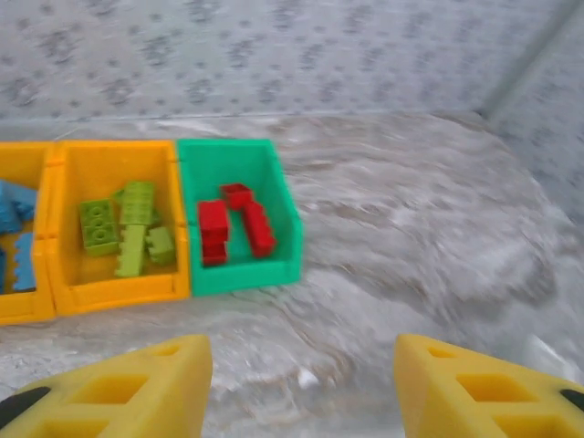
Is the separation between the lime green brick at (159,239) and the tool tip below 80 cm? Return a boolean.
true
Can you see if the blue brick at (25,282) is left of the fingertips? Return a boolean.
true
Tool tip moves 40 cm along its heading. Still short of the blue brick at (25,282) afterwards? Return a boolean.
false
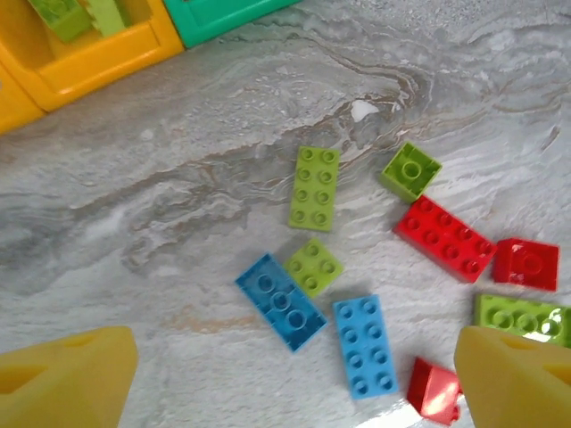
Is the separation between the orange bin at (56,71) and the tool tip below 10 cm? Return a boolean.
false
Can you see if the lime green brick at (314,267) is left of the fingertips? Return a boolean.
false
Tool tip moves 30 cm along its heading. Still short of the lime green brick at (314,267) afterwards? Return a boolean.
false
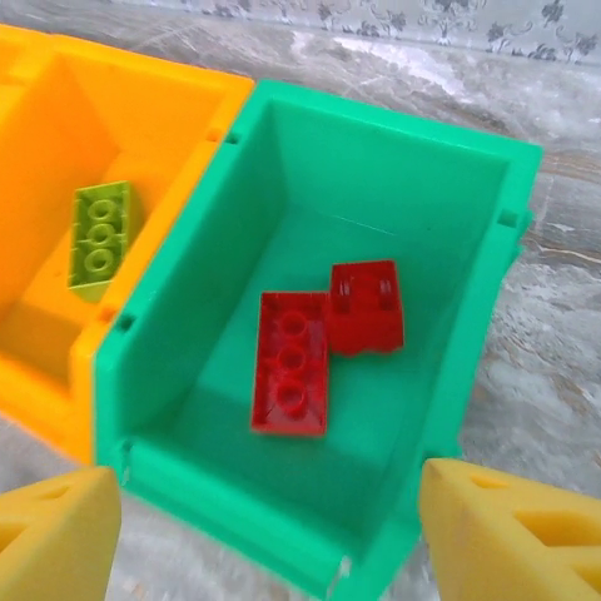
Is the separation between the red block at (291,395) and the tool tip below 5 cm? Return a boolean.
false
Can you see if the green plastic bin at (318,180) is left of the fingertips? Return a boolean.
false
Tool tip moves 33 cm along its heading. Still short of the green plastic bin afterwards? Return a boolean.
false
